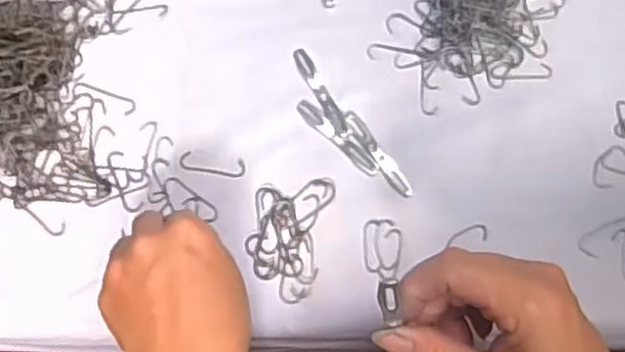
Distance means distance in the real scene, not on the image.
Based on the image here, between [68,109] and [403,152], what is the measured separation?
0.744 feet

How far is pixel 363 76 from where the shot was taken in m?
0.489

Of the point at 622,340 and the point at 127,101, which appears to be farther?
the point at 127,101

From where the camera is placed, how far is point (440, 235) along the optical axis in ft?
1.491

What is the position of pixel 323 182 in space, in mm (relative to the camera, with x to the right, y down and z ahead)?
(8, 5, 475)

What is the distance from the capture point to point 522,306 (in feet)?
0.892

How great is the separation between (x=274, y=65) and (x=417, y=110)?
0.103m

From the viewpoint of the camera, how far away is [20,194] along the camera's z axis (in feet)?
1.639

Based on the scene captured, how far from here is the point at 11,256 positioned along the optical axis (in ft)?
1.618

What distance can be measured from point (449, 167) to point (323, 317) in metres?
0.128

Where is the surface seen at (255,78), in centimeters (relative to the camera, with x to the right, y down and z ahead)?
(-3.7, -6.5, 49.6)

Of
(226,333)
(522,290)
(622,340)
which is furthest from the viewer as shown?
(622,340)

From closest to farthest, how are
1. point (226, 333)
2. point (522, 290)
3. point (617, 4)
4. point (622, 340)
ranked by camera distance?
point (522, 290) < point (226, 333) < point (622, 340) < point (617, 4)

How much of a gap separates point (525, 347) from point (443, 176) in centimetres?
20.1

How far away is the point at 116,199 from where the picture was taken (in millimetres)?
492

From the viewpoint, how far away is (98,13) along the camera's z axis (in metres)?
0.522

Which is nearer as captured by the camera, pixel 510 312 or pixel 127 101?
pixel 510 312

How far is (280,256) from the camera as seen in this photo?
18.48 inches

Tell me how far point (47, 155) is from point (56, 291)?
3.55 inches

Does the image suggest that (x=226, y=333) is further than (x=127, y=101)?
No

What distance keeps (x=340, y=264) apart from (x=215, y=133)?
0.122 metres

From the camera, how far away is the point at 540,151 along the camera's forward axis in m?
0.458

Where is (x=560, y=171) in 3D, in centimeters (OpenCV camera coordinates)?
(16.5, -0.4, 45.3)
